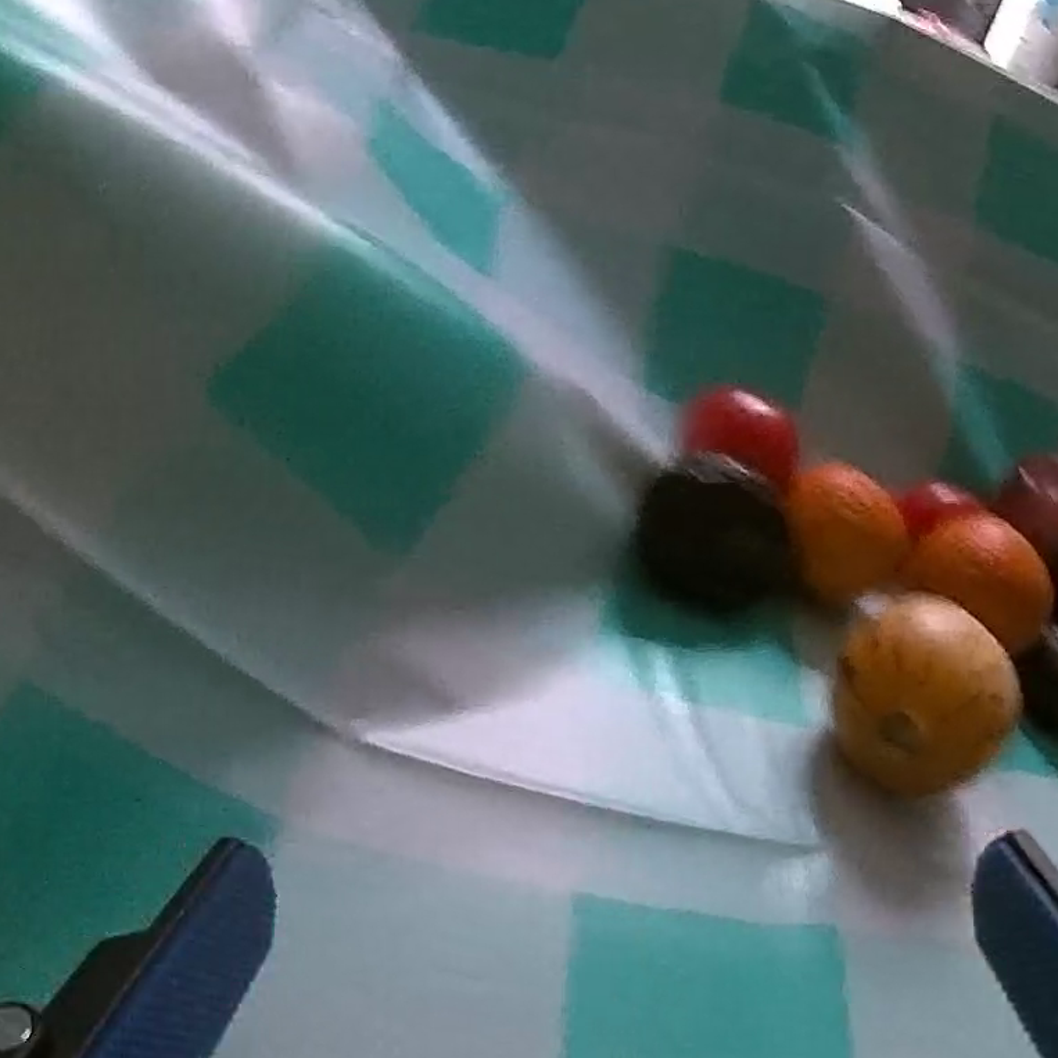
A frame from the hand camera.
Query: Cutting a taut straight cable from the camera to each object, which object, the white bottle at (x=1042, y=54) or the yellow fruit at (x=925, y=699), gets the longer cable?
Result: The white bottle
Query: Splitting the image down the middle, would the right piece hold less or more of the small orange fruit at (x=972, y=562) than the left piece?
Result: More
